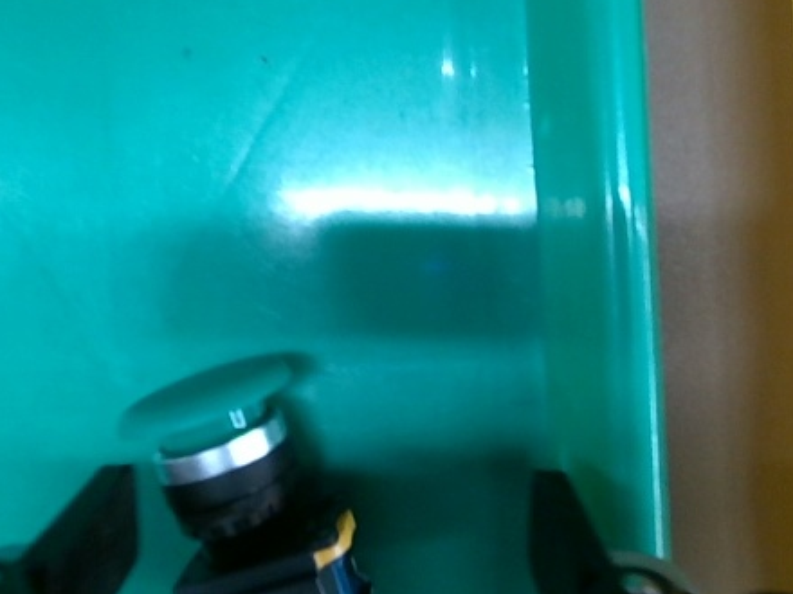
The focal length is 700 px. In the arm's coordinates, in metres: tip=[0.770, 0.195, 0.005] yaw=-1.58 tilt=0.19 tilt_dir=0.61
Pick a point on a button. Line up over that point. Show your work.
Button: pixel (229, 423)
Where the gripper would land: (340, 490)
Offset right in the picture ≈ -0.021 m
Offset up in the picture ≈ 0.019 m
Picture right, in the arm's axes = (cos(yaw), sin(yaw)) = (cos(-1.58), sin(-1.58)) = (-0.009, -1.000)
Picture up, in the arm's axes = (-sin(yaw), cos(yaw)) = (1.000, -0.009)
Move = offset right × picture right + offset up × picture up = -0.021 × (-0.009, -1.000) + 0.019 × (1.000, -0.009) = (0.019, 0.021) m
New position = tip + move = (0.770, 0.195) + (0.019, 0.021) = (0.789, 0.216) m
Distance to move = √(0.019² + 0.021²) = 0.028 m
Lined up already (within 0.02 m)? 0.028 ≥ 0.02, so no
